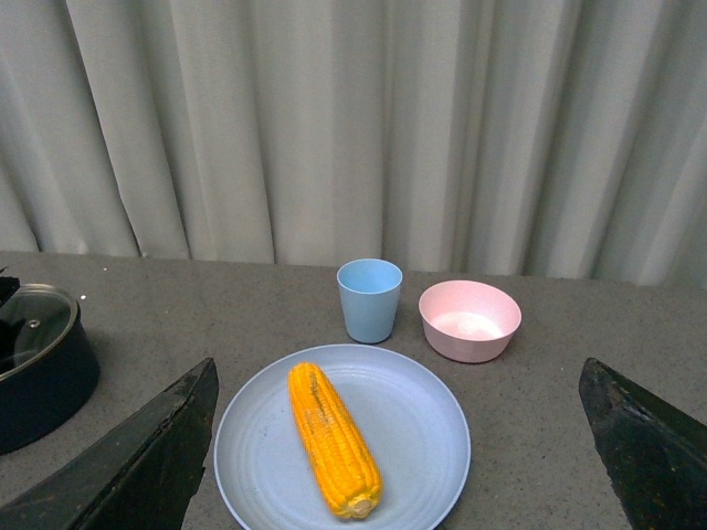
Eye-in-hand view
Of the corn at pixel [333, 441] and the spot at [678, 116], which has the smaller depth?
[A] the spot at [678, 116]
[B] the corn at pixel [333, 441]
Answer:
[B]
Determine whether the spot at [333, 187] is positioned farther from the camera than the spot at [17, 263].
[A] No
[B] Yes
Answer:
[A]
what depth is the spot at [13, 214] at
[A] 0.724m
[B] 0.171m
[C] 0.351m
[D] 0.083m
Answer:
[A]
what depth is the spot at [208, 86] at
[A] 0.943m
[B] 0.555m
[C] 0.327m
[D] 0.193m
Answer:
[B]
The spot at [61, 42] is how far from the spot at [678, 116]?
[A] 0.186m
[B] 0.795m
[C] 0.302m
[D] 0.490m
Answer:
[B]
